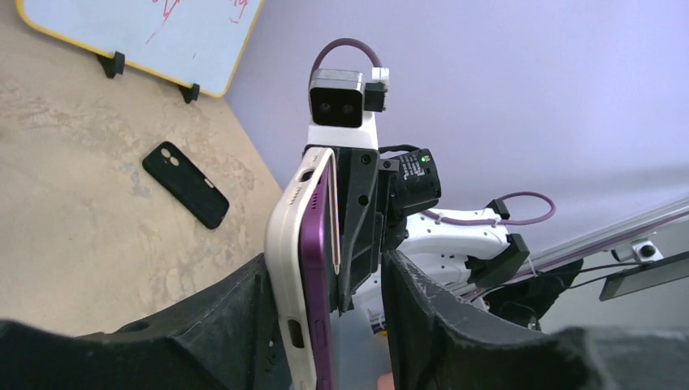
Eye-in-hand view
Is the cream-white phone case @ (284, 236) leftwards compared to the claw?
yep
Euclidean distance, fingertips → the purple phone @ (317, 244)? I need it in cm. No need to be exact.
roughly 3 cm
